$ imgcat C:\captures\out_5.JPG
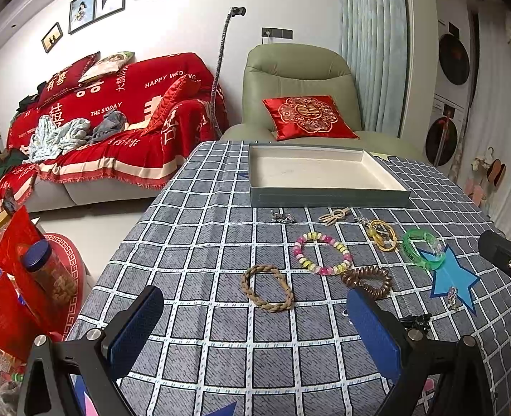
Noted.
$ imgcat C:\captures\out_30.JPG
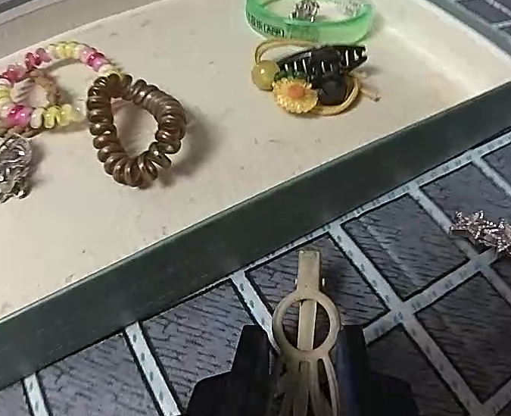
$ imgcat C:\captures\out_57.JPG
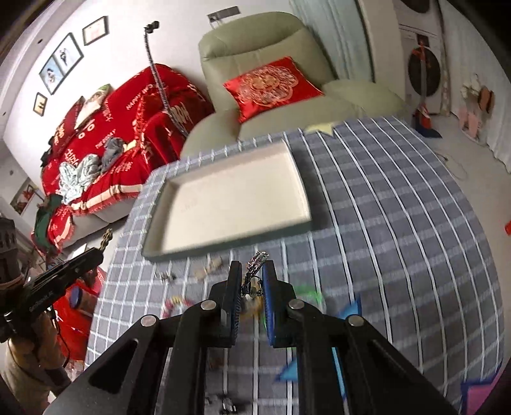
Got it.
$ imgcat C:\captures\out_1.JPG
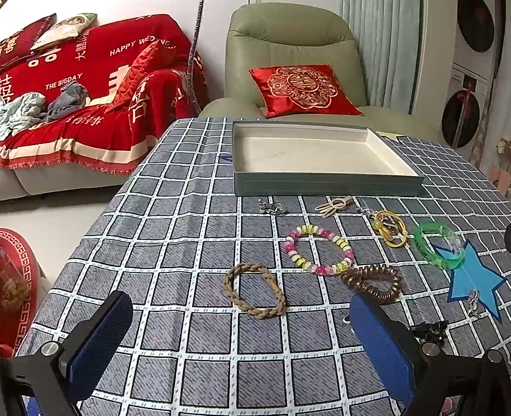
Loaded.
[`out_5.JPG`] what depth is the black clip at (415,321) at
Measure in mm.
154 millimetres
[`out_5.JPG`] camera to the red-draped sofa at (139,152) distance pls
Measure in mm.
986 millimetres
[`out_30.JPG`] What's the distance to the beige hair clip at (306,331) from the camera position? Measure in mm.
132 millimetres
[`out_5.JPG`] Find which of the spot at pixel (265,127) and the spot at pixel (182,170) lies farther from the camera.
the spot at pixel (265,127)
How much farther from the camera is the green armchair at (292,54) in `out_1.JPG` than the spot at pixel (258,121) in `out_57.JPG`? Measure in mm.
442 millimetres
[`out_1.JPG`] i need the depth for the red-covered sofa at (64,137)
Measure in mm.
911 millimetres
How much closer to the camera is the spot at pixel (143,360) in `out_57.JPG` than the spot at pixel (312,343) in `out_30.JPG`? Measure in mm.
90 millimetres
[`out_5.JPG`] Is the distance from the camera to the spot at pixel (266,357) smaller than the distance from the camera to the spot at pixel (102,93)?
yep
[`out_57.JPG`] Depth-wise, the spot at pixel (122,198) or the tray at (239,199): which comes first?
the tray at (239,199)
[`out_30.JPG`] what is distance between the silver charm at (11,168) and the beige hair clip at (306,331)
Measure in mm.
138 millimetres
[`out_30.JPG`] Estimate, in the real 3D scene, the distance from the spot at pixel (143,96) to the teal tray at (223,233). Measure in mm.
93 millimetres
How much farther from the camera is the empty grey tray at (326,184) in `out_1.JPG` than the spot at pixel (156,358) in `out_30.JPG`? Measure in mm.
199 millimetres
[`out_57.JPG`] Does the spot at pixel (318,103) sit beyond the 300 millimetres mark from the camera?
yep
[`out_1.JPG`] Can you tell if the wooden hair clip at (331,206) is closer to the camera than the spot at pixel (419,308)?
nope
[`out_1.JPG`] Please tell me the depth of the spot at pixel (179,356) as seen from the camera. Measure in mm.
168 millimetres
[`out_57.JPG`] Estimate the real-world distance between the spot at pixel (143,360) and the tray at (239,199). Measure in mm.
323 millimetres
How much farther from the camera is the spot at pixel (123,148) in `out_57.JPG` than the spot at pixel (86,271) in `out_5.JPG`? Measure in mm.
796 millimetres
